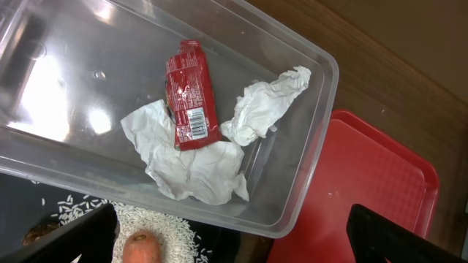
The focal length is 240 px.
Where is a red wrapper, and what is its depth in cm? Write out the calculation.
Position in the image: (189, 92)
Endpoints: (168, 99), (211, 90)
Apparent size = √((211 - 168)² + (99 - 90)²) = 44 px
True size ≈ 4.7 cm
Distance = focal length · true size / apparent size = 240 · 4.7 / 44 = 25.6 cm
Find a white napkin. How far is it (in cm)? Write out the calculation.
Position in the image: (195, 172)
Endpoints: (120, 121), (248, 198)
Apparent size = √((248 - 120)² + (198 - 121)²) = 149 px
True size ≈ 16.5 cm
Distance = focal length · true size / apparent size = 240 · 16.5 / 149 = 26.6 cm
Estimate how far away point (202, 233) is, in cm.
29.1
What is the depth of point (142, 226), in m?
0.263
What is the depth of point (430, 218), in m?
0.428
